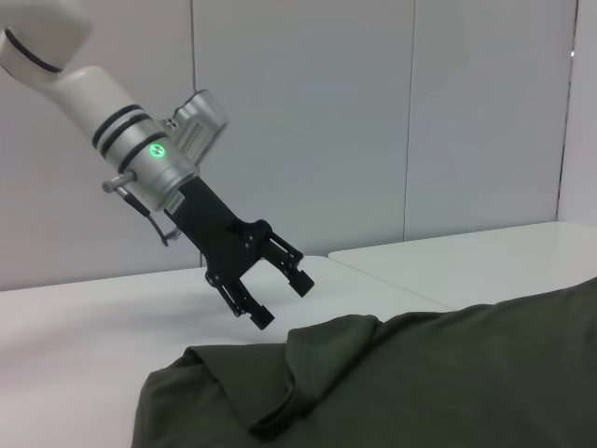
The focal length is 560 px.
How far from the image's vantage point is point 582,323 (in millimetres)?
613

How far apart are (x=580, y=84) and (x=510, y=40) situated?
0.191 m

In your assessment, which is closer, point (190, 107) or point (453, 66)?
point (190, 107)

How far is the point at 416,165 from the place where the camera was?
1052 mm

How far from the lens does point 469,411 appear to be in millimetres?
429

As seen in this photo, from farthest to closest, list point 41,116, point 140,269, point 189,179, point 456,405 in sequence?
point 140,269 > point 41,116 > point 189,179 > point 456,405

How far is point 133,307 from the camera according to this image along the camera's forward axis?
27.49 inches

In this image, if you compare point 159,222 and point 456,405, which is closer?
point 456,405

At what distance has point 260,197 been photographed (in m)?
0.921

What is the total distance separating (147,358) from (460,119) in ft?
2.510

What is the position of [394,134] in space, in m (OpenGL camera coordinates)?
(0.162, 0.163, -1.015)

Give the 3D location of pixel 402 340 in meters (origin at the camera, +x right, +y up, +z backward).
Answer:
(0.097, -0.113, -0.559)

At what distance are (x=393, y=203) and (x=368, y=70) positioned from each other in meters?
0.242

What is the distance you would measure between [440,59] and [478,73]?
0.312ft

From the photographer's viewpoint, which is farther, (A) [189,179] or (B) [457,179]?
(B) [457,179]

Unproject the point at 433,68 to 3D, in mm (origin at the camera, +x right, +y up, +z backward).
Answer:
(234, 283, -1026)

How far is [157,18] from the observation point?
2.615 feet

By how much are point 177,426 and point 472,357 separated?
272mm

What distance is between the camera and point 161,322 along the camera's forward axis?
647 millimetres

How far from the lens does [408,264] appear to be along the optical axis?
34.95 inches

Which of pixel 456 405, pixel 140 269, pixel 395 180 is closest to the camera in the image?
pixel 456 405

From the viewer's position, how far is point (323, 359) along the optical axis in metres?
0.509

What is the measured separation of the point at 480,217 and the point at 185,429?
879mm
